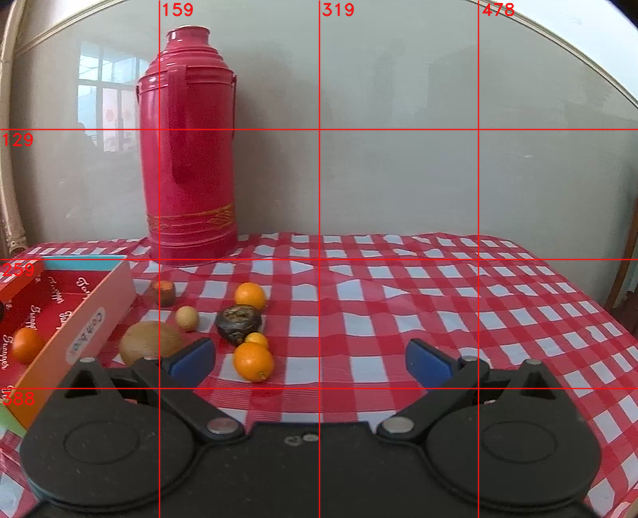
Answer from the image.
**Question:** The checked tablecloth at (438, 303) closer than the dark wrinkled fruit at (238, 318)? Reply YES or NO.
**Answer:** NO

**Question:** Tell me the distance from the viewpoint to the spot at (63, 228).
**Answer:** It's about 52.3 cm away.

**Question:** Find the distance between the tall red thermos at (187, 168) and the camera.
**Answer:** The depth is 34.7 cm.

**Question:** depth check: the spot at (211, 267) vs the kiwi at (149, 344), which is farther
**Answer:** I think the spot at (211, 267).

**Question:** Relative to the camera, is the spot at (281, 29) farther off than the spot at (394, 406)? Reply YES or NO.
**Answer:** YES

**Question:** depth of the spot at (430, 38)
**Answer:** 40.2 cm.

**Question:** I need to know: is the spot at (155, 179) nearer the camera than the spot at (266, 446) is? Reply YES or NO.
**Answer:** NO

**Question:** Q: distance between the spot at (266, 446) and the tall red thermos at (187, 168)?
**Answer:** Roughly 37.3 cm.

